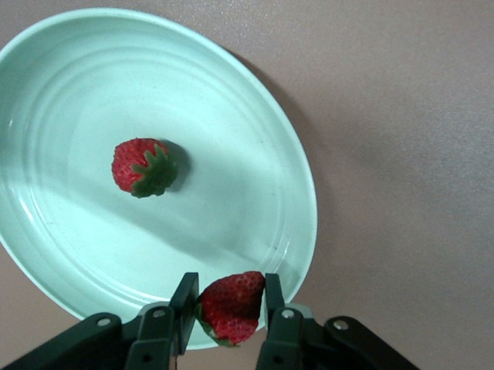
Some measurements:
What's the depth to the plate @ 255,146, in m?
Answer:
0.154 m
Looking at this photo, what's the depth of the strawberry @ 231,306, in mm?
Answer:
137 mm
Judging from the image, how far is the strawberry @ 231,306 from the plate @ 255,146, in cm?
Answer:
7.8 cm
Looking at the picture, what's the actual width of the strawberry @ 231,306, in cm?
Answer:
3.0 cm
